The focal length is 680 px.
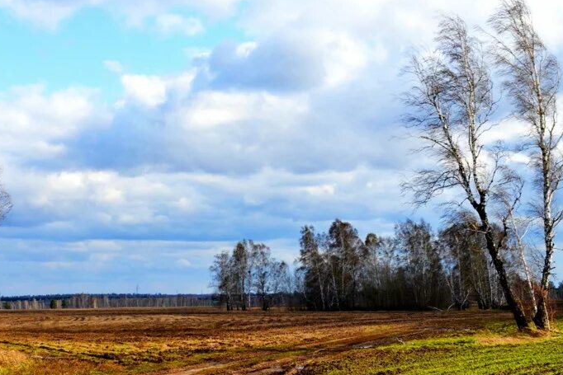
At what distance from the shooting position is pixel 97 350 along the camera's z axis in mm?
30814

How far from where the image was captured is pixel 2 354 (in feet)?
77.5

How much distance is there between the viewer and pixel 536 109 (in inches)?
1238

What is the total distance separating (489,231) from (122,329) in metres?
38.9

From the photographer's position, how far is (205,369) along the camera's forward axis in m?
20.9

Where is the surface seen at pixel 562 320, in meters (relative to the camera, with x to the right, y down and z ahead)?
(19.94, 9.56, 51.56)

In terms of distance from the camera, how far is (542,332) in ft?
100

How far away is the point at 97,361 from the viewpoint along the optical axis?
83.7ft

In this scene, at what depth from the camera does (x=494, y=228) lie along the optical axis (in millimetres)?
32693

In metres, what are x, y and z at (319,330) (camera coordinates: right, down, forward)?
(2.42, 9.65, 46.13)

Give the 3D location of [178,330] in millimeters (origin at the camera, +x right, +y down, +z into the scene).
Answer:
(-8206, 11329, 52780)

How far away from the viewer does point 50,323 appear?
74130 mm

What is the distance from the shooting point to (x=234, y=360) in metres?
23.9
